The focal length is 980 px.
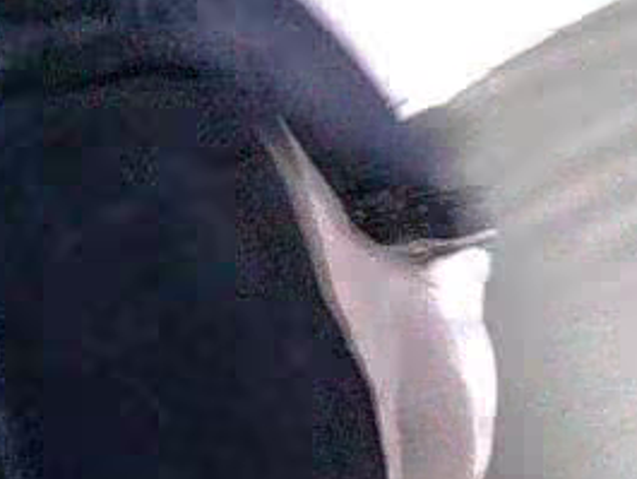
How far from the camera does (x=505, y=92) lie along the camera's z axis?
40.4cm

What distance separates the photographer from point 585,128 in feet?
1.280

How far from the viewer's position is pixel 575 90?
0.400m

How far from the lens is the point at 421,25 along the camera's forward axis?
0.427 m

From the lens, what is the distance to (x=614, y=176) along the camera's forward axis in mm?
378

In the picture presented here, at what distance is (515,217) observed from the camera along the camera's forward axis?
14.81 inches

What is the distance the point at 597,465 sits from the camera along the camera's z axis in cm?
33.7

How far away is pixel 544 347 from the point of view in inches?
13.95

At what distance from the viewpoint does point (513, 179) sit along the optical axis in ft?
1.260
